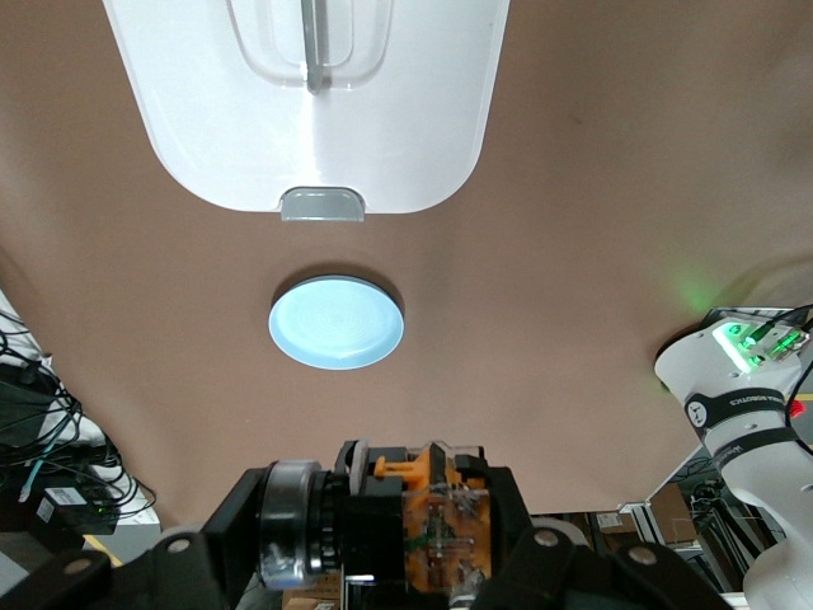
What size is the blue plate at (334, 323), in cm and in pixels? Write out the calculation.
Physical size: about 18.7 cm
Opposite edges: (268, 322), (403, 322)
Size in pixels = 403 - 268 = 135 px
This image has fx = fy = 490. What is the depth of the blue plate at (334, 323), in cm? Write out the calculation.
Depth = focal length * physical size / size in pixels = 490 * 18.7 / 135 = 67.9 cm
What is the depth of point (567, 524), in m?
0.119
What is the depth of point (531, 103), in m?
0.500
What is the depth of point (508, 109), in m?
0.503
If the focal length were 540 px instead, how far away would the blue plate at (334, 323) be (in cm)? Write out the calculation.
Depth = focal length * physical size / size in pixels = 540 * 18.7 / 135 = 74.8 cm
